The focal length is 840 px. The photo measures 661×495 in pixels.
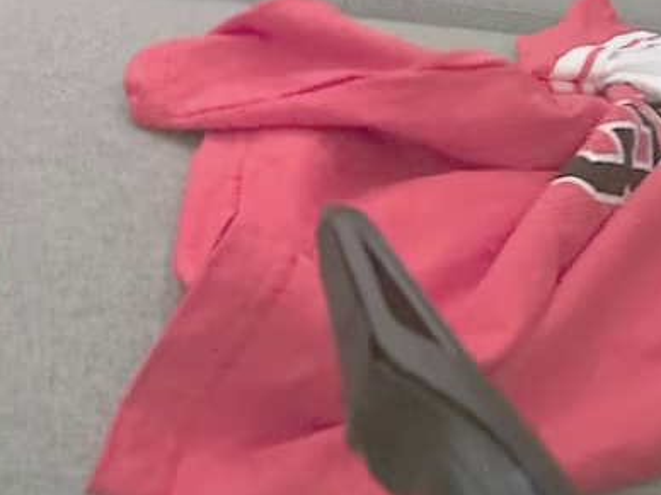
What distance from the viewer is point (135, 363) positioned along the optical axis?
8.45 inches

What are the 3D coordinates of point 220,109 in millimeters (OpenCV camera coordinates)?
(-38, -48, 288)

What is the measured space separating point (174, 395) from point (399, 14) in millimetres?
518

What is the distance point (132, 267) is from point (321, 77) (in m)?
0.10

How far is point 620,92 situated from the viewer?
0.33 meters

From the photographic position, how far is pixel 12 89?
29.9 centimetres

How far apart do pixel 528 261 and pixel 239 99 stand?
0.11m

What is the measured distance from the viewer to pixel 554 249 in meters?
0.26

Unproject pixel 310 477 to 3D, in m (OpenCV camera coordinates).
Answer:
(-0.005, 0.049, 0.187)

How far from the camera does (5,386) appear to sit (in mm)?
197

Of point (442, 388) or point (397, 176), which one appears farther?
point (397, 176)

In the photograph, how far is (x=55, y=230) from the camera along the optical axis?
242 millimetres

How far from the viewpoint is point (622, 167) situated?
0.29 metres

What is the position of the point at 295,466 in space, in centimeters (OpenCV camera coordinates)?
(-0.8, 4.8, 18.8)

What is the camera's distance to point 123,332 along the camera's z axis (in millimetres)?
221

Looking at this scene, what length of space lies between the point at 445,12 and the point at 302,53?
399 millimetres

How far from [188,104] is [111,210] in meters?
0.06

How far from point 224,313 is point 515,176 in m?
0.13

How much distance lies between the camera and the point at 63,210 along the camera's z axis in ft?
0.82
